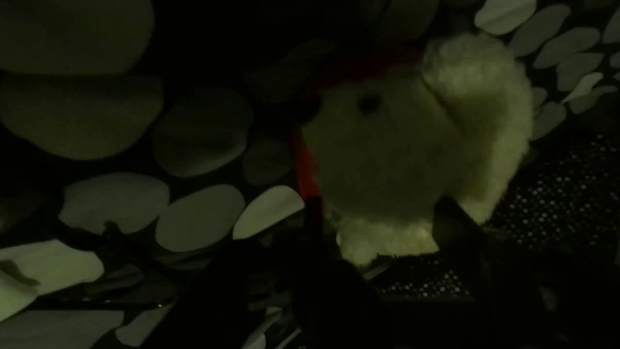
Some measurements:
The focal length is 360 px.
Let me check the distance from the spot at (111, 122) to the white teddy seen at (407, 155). 128 mm
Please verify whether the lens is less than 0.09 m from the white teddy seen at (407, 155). Nope
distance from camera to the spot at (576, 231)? 353 mm
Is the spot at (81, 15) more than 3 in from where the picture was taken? Yep
